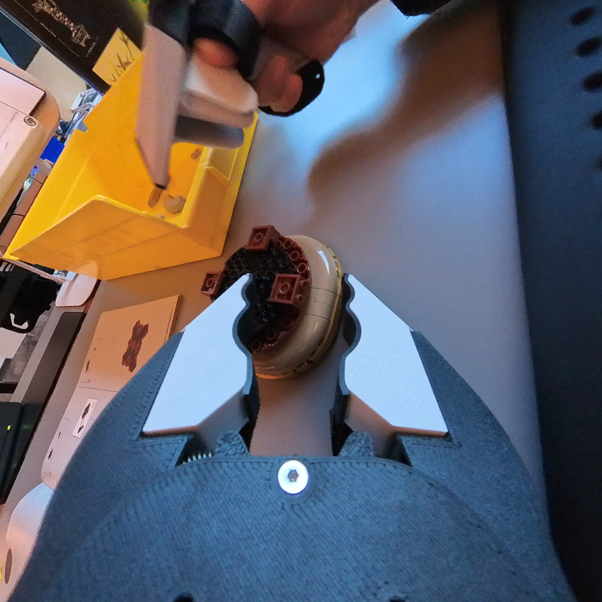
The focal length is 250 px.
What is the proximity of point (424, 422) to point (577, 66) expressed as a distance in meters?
0.168

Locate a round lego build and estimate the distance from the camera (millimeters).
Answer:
(322,312), 139 millimeters

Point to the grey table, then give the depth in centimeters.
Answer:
(407, 228), 15.2 centimeters

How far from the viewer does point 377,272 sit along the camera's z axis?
0.501ft

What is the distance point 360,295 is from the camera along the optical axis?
0.372ft

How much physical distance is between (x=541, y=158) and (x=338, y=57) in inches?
9.53

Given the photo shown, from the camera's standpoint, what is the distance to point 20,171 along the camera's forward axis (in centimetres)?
32.6

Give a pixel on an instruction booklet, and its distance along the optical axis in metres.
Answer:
(130, 345), 0.276 metres

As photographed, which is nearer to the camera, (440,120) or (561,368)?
(561,368)

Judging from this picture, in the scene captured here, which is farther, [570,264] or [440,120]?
[440,120]

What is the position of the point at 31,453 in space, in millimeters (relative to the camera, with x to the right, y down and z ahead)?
(-339, 192, 318)

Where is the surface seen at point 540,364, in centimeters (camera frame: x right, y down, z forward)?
(9.0, 2.4, 9.5)

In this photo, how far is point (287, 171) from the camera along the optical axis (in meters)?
0.234

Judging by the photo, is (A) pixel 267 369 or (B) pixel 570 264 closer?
(B) pixel 570 264

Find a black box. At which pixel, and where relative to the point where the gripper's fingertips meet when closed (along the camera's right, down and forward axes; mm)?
(65, 32), offset (-285, -311, 154)

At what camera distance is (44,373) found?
15.41 inches

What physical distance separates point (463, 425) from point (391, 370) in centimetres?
2.2

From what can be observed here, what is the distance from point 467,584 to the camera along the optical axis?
0.124ft

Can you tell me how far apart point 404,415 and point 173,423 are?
0.193ft

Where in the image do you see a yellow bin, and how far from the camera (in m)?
(107, 182), 0.396 m

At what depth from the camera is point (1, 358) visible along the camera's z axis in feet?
10.268

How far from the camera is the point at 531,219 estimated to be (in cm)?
10.8
